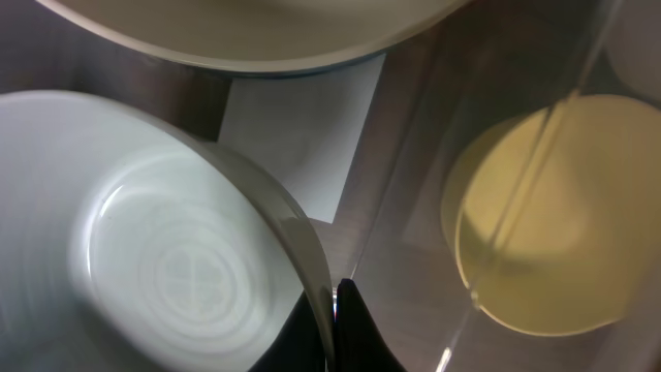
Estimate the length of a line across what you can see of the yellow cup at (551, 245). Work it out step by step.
Real size ≈ 12.2 cm
Edges: (551, 115), (551, 335)
Size in pixels = 335 − 115 = 220 px
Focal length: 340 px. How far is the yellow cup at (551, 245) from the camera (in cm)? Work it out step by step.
Depth = focal length × real size / size in pixels = 340 × 12.2 / 220 = 18.9 cm
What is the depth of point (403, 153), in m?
0.188
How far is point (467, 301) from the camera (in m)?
0.215
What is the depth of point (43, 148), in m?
0.111
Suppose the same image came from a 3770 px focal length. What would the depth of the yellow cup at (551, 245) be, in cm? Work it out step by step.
Depth = focal length × real size / size in pixels = 3770 × 12.2 / 220 = 209.1 cm
